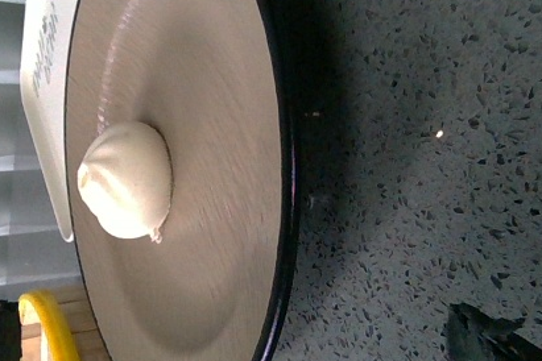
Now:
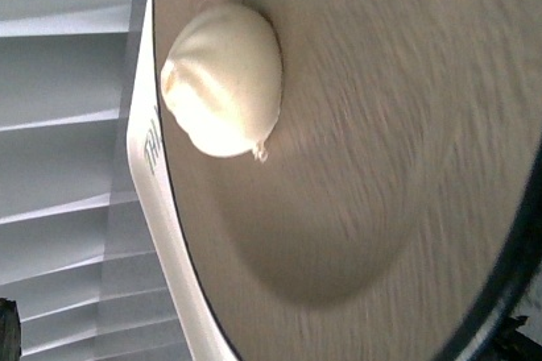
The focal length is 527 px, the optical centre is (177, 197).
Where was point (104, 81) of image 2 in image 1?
[9, 47]
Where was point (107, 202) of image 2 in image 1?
[11, 167]
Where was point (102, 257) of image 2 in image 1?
[7, 230]
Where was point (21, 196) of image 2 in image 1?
out of view
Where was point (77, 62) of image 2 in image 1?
out of view
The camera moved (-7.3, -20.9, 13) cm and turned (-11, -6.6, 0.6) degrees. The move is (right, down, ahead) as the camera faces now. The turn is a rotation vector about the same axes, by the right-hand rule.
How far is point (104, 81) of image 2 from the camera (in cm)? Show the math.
Match in image 1: (9, 47)
Lens distortion: small
With the camera's turn undone = (9, 47) rotated by (11, 6.6, -0.6) degrees = (62, -62)
Parallax in y = -62 - 81 = -143 px
Pixels from centre = -62 - 197 = -259 px
Depth = (focal length * move down - pixels from centre * move ahead) / parallax = (527 * (-20.9) - (-259) * 13) / (-143) = (-11014.3 - (-3367)) / (-143) = -7647.3 / (-143) = 53.5 cm
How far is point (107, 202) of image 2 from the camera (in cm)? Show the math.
Match in image 1: (11, 167)
Lens distortion: small
With the camera's turn undone = (11, 167) rotated by (11, 6.6, -0.6) degrees = (71, 67)
Parallax in y = 67 - 202 = -135 px
Pixels from centre = 67 - 197 = -130 px
Depth = (focal length * move down - pixels from centre * move ahead) / parallax = (527 * (-20.9) - (-130) * 13) / (-135) = (-11014.3 - (-1690)) / (-135) = -9324.3 / (-135) = 69.1 cm
